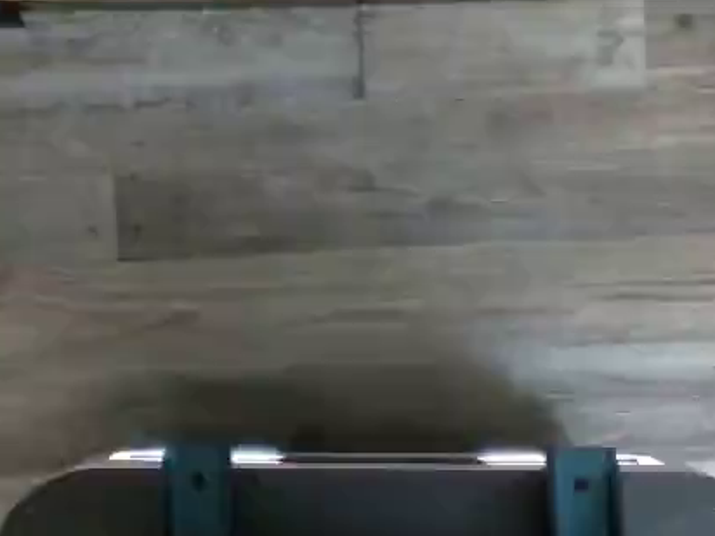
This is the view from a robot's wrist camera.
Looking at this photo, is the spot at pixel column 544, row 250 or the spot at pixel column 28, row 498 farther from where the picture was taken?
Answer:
spot at pixel column 544, row 250
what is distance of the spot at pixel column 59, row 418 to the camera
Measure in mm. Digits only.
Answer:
974
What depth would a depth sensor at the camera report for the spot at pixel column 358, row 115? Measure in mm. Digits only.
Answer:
995
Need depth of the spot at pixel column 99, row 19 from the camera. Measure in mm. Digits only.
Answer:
997
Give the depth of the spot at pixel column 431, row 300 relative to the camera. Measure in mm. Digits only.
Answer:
985
